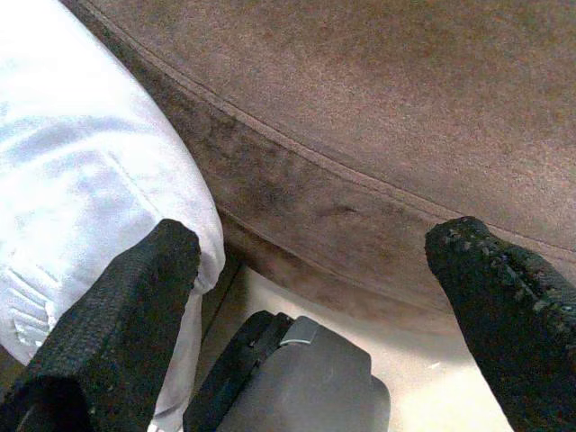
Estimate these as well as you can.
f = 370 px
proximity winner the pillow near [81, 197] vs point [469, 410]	The pillow near [81, 197].
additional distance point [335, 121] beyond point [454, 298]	122 millimetres.
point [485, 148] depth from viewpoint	204 millimetres.
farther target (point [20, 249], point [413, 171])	Point [413, 171].
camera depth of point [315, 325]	196 millimetres.
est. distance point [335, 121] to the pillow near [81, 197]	139 millimetres.
